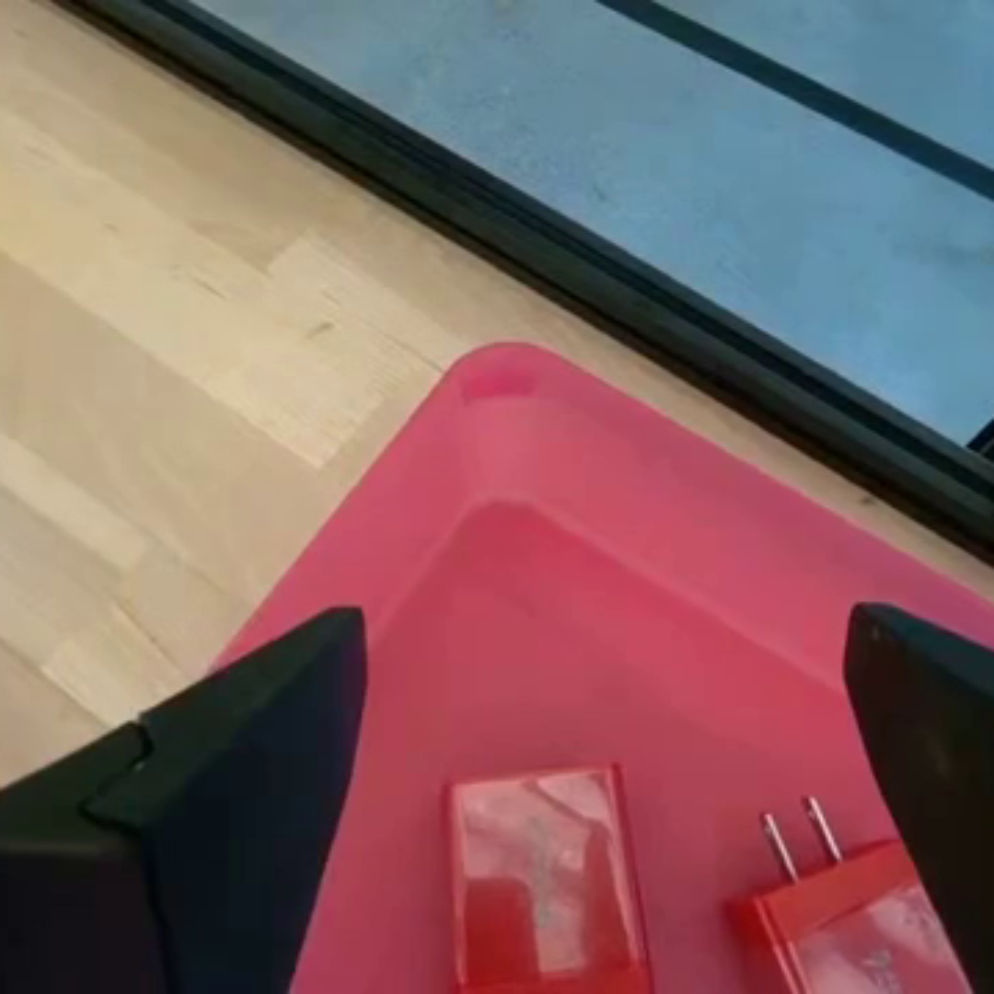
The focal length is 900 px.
If the centre marker had to be moved to sit on the red plug adapter located at x=843, y=929, should the marker go left or right?

right

With the gripper at the image centre, which of its sides is less likely to bump the red plug adapter located at x=843, y=929, right or left?

left

